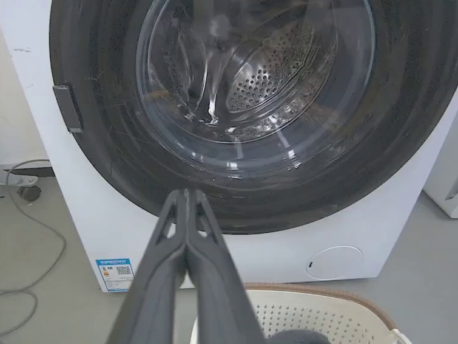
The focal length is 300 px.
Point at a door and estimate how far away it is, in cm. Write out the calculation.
Location: (99, 79)
Opposite edges: (57, 102), (448, 102)
Size in the image = 448 − 57 = 391 px
True size ≈ 48.2 cm
Distance from the camera = focal length × true size / size in the image = 300 × 48.2 / 391 = 37.0 cm
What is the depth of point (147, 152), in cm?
43.4
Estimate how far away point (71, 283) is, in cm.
72.1
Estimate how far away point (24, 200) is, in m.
1.01
